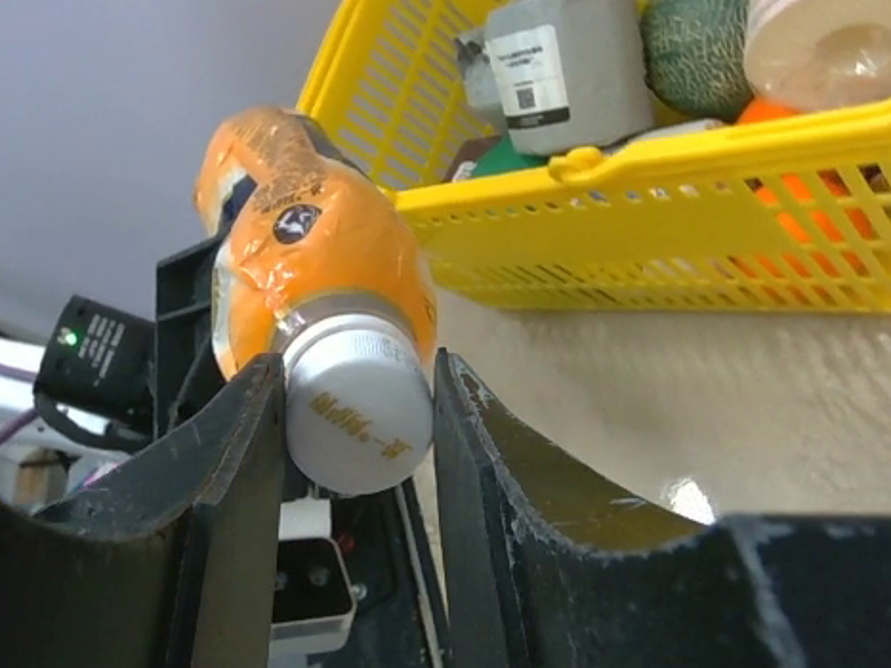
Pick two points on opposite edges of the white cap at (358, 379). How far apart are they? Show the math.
Actual span ~ 3.8 cm
Opposite edges: (357, 313), (361, 493)
Span in the image = sqrt((361 - 357)**2 + (493 - 313)**2) = 180 px
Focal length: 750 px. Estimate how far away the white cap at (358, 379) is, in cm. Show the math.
Depth = focal length * actual span / span in the image = 750 * 3.8 / 180 = 15.8 cm
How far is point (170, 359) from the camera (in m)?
0.306
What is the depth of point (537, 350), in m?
0.635
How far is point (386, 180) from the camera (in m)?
0.645
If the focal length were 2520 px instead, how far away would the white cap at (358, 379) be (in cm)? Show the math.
Depth = focal length * actual span / span in the image = 2520 * 3.8 / 180 = 53.2 cm
